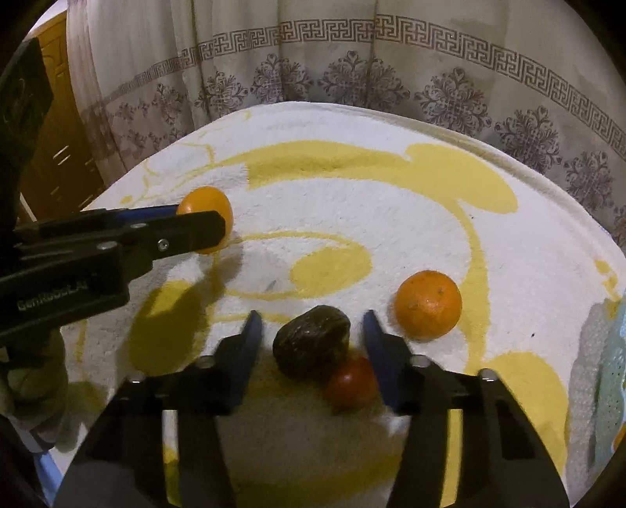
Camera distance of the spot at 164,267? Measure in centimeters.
16.3 cm
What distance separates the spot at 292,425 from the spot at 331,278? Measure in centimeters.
9.3 cm
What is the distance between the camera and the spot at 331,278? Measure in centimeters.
15.4 cm
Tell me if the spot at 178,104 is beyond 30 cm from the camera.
Yes
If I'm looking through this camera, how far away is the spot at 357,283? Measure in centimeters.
15.1 cm
